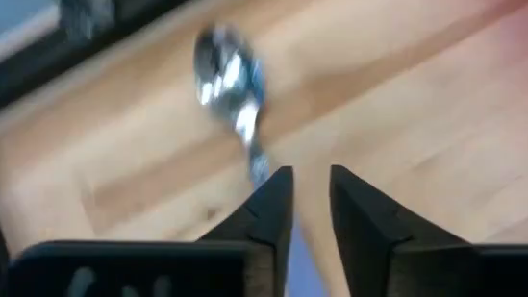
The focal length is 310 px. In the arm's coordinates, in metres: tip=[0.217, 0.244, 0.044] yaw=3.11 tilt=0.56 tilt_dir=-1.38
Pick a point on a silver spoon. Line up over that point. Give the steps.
Silver spoon: at (228, 65)
Spot straight below the gripper: (321, 184)
Gap right in the image ≈ -0.049 m
Gap up in the image ≈ 0.063 m
Image right, in the arm's axes = (cos(yaw), sin(yaw)) = (cos(3.11), sin(3.11)) = (-1.000, 0.032)
Image up, in the arm's axes = (-sin(yaw), cos(yaw)) = (-0.032, -1.000)
Move = gap right · image right + gap up · image up = -0.049 · (-1.000, 0.032) + 0.063 · (-0.032, -1.000) = (0.047, -0.065) m
New position = tip + move = (0.217, 0.244) + (0.047, -0.065) = (0.264, 0.179) m
Length of the move = √(0.047² + (-0.065)²) = 0.080 m
Lined up already (within 0.02 m)? 0.080 ≥ 0.02, so no
